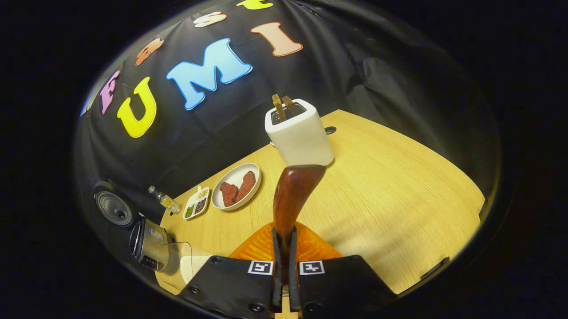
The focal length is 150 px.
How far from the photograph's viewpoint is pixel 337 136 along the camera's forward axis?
443mm

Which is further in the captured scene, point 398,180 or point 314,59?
point 314,59

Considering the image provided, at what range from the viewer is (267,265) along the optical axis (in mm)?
63

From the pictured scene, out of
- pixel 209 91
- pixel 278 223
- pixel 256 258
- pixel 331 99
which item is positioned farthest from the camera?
pixel 331 99

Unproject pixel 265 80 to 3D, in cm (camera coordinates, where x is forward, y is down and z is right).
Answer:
(51.8, -40.8, -8.9)

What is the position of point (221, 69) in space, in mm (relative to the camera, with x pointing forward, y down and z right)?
(438, -460, -277)

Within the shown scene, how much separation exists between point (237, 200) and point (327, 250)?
36.1 cm

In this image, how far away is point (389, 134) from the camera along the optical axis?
1.079 ft

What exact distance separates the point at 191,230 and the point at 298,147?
503 millimetres

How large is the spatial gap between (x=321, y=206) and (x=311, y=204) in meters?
0.024

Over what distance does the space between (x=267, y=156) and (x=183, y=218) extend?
1.587 feet

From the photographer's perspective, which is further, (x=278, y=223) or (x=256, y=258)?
(x=278, y=223)

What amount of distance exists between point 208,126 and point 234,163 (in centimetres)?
24.8

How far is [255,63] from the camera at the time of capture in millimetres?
462

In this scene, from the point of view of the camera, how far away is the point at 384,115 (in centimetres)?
54.5

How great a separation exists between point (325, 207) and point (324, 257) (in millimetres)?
206

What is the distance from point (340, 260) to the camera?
0.062m

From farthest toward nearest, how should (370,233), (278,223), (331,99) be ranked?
(331,99), (370,233), (278,223)

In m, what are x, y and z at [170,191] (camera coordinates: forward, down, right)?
(0.663, 0.207, -0.732)

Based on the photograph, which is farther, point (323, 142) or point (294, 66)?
point (294, 66)

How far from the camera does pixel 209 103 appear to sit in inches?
19.99

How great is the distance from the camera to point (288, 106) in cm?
29.5

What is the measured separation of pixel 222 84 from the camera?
1.573ft
